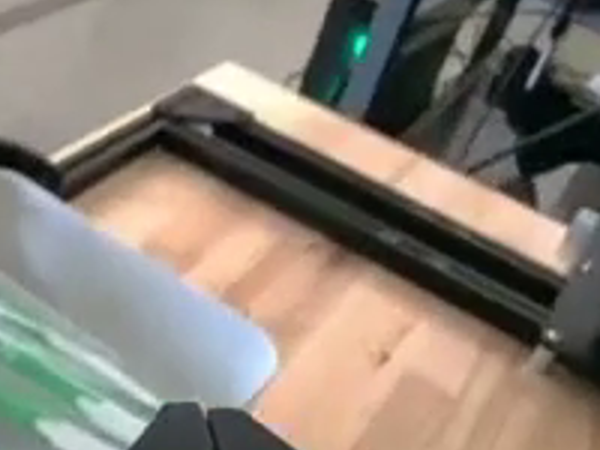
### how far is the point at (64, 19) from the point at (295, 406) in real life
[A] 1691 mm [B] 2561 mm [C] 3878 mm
B

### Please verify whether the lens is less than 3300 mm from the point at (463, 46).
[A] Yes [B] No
A

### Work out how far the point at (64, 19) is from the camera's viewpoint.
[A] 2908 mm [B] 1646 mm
A

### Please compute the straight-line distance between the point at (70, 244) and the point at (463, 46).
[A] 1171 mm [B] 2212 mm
B

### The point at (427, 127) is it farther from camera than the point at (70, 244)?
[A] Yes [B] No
A

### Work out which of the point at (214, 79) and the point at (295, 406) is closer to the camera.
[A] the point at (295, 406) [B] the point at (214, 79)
A

